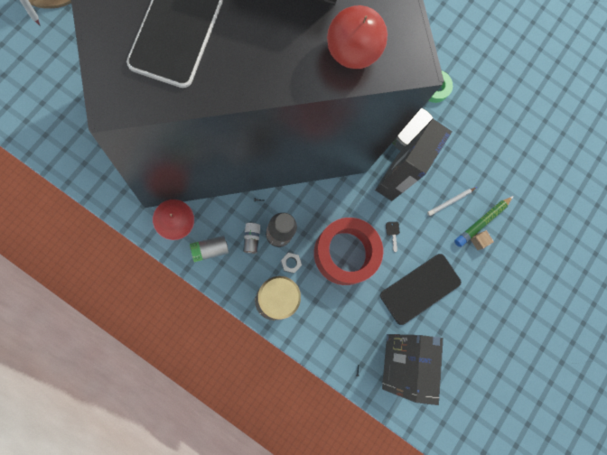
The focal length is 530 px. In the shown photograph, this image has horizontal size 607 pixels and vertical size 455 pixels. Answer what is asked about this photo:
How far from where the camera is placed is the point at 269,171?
85.8 centimetres

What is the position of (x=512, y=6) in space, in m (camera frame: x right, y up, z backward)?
(0.433, 0.457, -1.105)

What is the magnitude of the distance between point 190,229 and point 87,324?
34.61 inches

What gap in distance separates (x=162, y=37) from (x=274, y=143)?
0.206 metres

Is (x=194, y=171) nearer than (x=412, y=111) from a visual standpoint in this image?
No

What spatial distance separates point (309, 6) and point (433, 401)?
557 mm

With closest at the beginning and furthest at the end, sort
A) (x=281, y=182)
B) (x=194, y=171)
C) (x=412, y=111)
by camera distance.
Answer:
(x=412, y=111) → (x=194, y=171) → (x=281, y=182)

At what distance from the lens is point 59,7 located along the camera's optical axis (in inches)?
38.21

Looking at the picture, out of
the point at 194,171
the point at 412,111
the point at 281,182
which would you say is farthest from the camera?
the point at 281,182

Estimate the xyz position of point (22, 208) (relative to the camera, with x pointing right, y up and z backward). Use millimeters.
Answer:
(-933, 64, -1725)

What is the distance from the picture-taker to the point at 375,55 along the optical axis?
23.08 inches

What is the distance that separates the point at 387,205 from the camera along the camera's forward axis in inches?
38.84

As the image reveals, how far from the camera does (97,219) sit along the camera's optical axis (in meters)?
1.751

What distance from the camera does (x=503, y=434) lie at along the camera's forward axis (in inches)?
36.81

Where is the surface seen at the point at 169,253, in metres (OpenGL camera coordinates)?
(-0.235, -0.045, -0.916)

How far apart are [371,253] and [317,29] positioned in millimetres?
417

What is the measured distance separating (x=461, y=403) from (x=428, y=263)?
25.2 centimetres

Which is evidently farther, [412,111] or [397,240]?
[397,240]

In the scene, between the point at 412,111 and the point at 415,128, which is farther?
the point at 415,128

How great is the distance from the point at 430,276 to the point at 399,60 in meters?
0.451

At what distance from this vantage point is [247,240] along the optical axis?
914 millimetres

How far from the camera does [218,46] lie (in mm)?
608

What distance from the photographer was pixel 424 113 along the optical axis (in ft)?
3.260
